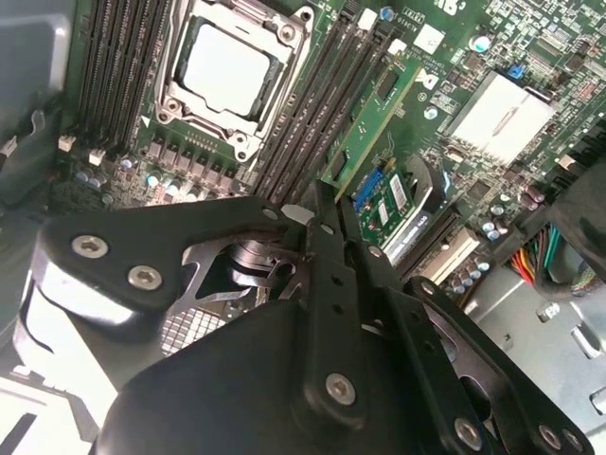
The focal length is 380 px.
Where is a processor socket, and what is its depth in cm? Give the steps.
Pixel: (234, 56)
Edges: (163, 58), (290, 88)
Size in the image = √((290 - 163)² + (88 - 58)²) = 130 px
Physical size ≈ 7.7 cm
Depth = focal length × physical size / size in the image = 380 × 7.7 / 130 = 22.5 cm
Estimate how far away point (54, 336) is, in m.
0.074
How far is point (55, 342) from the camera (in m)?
0.075
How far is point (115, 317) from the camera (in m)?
0.069
